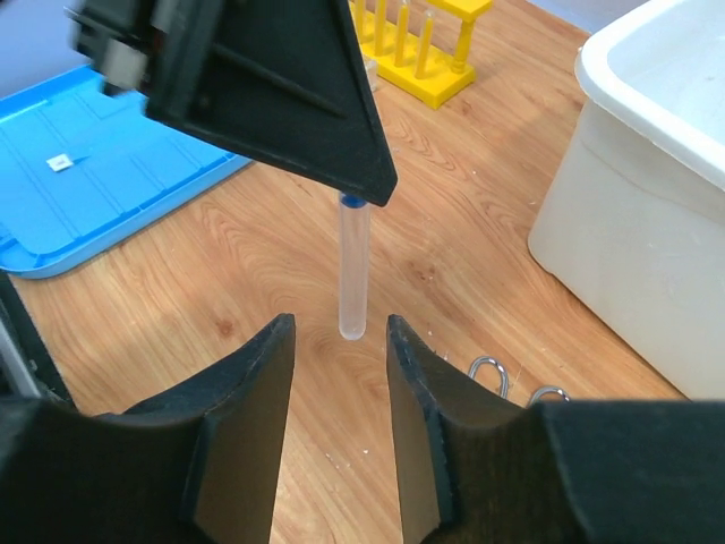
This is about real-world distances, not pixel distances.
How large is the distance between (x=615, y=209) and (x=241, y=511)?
0.29 meters

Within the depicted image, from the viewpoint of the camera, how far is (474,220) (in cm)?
41.0

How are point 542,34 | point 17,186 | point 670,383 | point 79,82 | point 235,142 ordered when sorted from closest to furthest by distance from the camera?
point 235,142 → point 670,383 → point 17,186 → point 79,82 → point 542,34

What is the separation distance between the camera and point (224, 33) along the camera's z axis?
4.52 inches

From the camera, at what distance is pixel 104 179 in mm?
421

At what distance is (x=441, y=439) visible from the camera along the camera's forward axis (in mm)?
56

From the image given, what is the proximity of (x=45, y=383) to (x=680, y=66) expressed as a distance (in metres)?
0.54

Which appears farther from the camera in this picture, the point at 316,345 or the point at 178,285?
the point at 178,285

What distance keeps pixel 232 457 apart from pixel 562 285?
1.174ft

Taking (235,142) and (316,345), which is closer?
(235,142)

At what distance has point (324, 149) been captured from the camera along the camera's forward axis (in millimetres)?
143

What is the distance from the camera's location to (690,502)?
0.096 feet

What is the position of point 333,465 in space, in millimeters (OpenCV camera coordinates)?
(-17, 133, 298)

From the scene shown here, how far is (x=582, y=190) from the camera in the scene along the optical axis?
0.982 ft

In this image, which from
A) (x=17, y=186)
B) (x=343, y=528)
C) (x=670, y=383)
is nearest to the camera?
(x=343, y=528)

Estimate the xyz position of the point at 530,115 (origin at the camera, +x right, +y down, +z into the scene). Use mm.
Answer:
(192, -172, 490)

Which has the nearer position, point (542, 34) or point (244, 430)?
point (244, 430)

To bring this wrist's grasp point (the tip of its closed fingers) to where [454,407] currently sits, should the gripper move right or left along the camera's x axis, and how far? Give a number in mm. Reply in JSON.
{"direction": "right", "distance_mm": 23}

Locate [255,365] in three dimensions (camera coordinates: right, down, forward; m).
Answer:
(-0.023, 0.021, 0.097)

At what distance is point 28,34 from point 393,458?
54.2 cm

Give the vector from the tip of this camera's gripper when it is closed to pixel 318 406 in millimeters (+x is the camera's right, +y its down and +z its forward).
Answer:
(-23, 80, 170)

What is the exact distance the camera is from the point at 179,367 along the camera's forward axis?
332 millimetres

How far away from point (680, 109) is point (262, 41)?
412mm

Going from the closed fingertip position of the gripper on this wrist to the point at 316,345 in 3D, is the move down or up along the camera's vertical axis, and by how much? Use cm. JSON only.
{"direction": "down", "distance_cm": 3.9}

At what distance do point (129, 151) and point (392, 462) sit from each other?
385 mm

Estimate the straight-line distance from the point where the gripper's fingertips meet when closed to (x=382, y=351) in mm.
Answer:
199

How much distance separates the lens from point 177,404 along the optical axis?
2.96 inches
